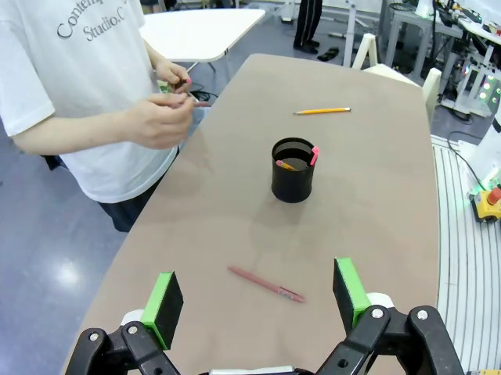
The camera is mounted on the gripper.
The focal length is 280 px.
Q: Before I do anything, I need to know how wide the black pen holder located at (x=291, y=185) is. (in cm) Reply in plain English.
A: The real width of the black pen holder located at (x=291, y=185) is roughly 7.3 cm.
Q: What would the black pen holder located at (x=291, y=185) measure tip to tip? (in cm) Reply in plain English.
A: From one end to the other, the black pen holder located at (x=291, y=185) is roughly 12.5 cm.
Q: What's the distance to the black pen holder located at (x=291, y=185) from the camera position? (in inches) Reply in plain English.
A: The camera sees the black pen holder located at (x=291, y=185) at a depth of 20.2 in.
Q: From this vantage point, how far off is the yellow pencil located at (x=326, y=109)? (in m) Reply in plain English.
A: Looking through the camera, the yellow pencil located at (x=326, y=109) is about 0.713 m away.
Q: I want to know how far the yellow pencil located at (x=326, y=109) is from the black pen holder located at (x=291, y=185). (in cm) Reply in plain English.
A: distance from the yellow pencil located at (x=326, y=109) to the black pen holder located at (x=291, y=185) is roughly 31.3 cm
